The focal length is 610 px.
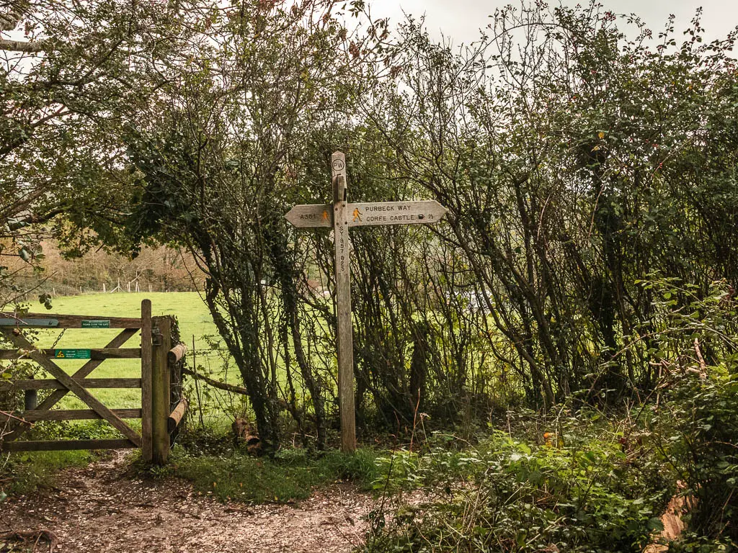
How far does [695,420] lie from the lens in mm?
2977

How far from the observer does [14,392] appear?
255 inches

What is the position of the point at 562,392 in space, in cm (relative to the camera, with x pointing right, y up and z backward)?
(235, -141, -736)

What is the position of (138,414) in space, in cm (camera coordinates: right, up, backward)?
(-246, -147, -646)

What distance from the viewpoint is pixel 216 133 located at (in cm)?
649

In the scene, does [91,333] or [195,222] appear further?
[91,333]

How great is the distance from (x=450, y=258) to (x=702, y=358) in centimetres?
446

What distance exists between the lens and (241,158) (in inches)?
259

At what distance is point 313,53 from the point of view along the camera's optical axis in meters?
6.73

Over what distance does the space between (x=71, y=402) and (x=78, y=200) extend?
499cm

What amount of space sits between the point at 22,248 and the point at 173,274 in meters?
6.14

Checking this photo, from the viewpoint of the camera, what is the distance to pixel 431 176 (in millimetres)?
7137

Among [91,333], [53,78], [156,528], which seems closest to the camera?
[156,528]

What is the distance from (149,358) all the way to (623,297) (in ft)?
18.3

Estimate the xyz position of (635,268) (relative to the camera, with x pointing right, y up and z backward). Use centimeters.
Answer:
(322, 10, -732)

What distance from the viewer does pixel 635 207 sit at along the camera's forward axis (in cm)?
704

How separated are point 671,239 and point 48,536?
267 inches

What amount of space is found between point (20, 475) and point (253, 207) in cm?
351

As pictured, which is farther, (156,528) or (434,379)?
(434,379)

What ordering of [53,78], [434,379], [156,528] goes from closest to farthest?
[156,528]
[53,78]
[434,379]

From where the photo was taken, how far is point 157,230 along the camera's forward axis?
7.12 meters

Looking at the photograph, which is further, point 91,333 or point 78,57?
point 91,333

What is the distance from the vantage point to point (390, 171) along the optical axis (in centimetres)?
727
